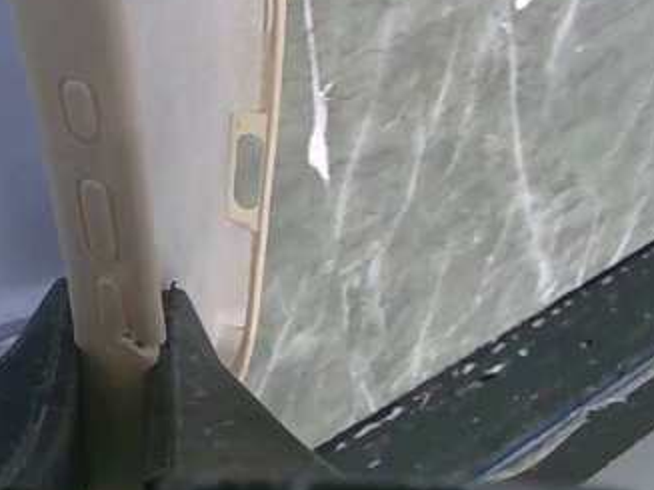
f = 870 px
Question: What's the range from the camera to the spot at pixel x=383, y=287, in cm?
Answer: 30.3 centimetres

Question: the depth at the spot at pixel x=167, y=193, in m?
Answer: 0.107 metres

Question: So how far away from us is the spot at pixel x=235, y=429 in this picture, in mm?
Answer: 86 millimetres

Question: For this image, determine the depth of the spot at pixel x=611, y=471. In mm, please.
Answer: 459 millimetres

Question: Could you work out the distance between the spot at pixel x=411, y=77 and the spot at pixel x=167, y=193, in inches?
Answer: 6.9 inches

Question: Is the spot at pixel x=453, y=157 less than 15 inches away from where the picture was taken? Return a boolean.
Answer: True

